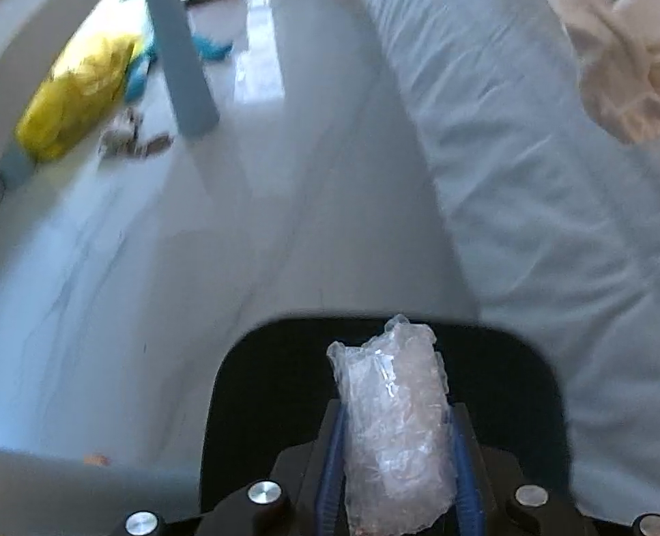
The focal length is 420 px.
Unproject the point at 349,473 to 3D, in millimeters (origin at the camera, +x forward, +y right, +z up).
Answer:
(101, 4, -54)

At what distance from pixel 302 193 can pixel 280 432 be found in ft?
1.595

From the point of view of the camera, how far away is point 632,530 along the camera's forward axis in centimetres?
5.0

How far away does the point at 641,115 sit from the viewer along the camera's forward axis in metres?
0.156

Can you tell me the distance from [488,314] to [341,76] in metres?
0.680

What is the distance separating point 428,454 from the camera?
3.79 inches

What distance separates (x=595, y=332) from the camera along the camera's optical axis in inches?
7.31

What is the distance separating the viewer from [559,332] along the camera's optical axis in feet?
0.717

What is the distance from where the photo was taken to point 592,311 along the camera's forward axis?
18.7 centimetres

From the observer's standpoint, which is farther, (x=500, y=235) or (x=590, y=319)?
(x=500, y=235)

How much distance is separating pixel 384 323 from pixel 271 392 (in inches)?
3.18

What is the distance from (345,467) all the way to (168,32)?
70.7 cm

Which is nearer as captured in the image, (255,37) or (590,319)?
(590,319)

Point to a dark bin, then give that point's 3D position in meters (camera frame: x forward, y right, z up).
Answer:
(263, 375), at (0.247, -0.041, -0.064)

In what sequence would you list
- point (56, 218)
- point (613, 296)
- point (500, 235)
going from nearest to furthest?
1. point (613, 296)
2. point (500, 235)
3. point (56, 218)

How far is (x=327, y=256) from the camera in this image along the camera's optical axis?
60.9 centimetres

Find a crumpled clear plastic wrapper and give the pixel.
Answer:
(393,437)

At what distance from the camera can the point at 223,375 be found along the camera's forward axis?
243 millimetres

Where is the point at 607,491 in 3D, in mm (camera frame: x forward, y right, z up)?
(163, 144, -118)
